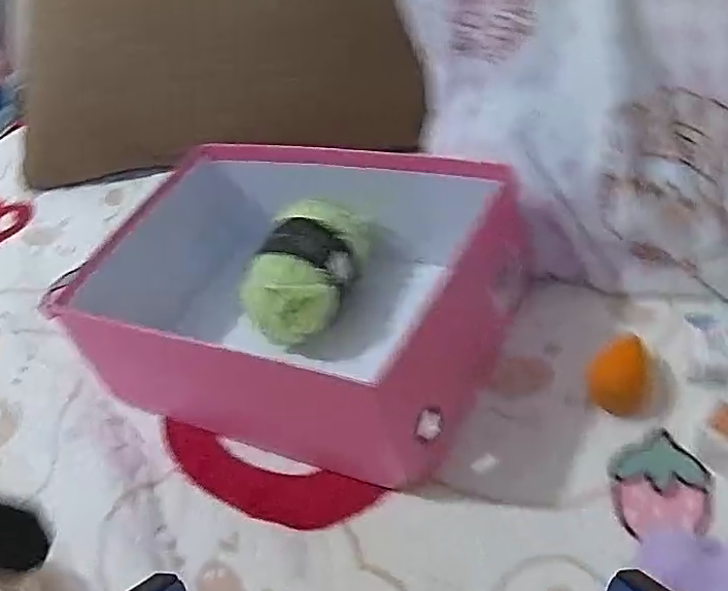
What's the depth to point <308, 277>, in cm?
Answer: About 55.2 centimeters
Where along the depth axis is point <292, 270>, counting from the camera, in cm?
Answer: About 55.5 centimeters
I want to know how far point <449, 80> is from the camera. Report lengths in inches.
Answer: About 23.1 inches
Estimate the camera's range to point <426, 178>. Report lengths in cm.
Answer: About 55.0 centimeters
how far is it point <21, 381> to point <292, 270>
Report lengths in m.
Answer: About 0.282 meters
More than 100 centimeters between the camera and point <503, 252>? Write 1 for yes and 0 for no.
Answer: 0
